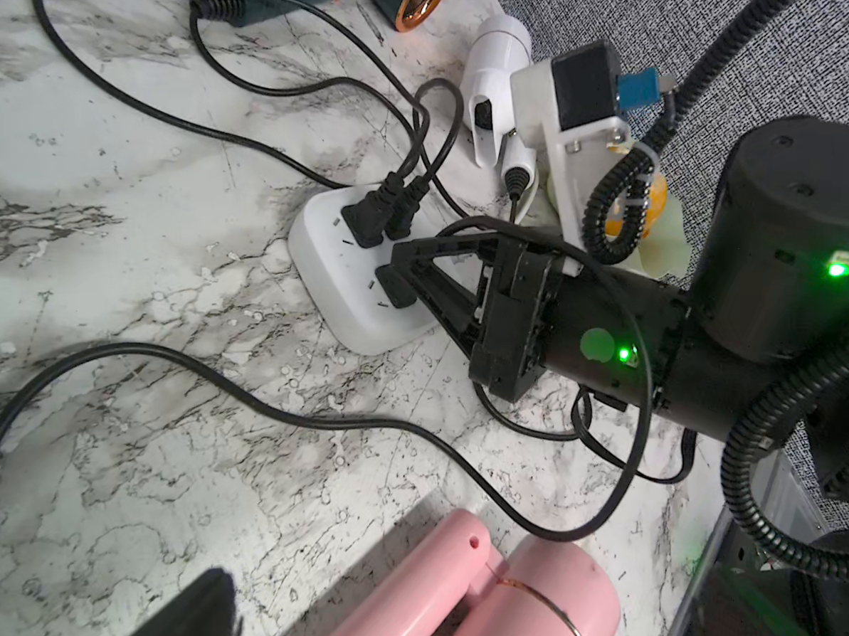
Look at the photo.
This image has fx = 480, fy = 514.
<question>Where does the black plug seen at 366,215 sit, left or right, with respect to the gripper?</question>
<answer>left</answer>
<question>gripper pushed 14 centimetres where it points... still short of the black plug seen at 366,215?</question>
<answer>yes</answer>
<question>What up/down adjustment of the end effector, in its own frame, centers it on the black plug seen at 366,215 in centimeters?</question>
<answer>up by 1.6</answer>
